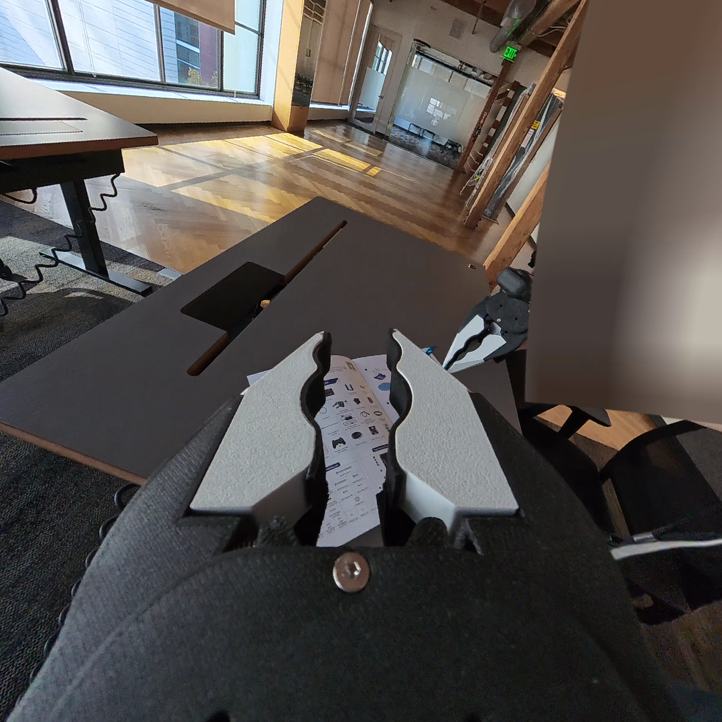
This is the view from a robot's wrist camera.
**Question:** When you look at this picture and think about how far things are from the camera, which would you say is nearer, point (474, 454) or the tabletop at pixel (117, 371)?
**Answer:** Point (474, 454).

**Question:** When you look at this picture and think about how far things are from the camera, which would you say is nearer, point (645, 536) or point (135, 202)?
**Answer:** Point (645, 536).

**Question:** When you look at this picture and think about how far things are from the camera, which would you say is nearer, point (167, 495) or point (76, 122)?
**Answer:** Point (167, 495).

